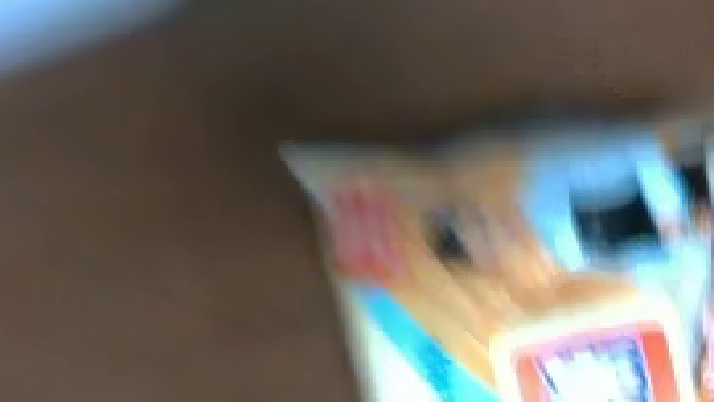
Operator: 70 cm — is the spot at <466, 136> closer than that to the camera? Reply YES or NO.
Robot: YES
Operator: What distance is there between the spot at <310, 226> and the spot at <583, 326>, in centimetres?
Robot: 9.5 cm
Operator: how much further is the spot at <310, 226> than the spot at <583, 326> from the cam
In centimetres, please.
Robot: 5.2 cm
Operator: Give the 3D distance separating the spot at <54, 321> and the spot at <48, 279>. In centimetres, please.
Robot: 1.3 cm
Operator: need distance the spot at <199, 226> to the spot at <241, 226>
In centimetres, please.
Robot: 1.3 cm
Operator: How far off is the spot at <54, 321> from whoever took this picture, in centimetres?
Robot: 26.7 cm
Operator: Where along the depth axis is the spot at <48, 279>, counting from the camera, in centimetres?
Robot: 27.1 cm
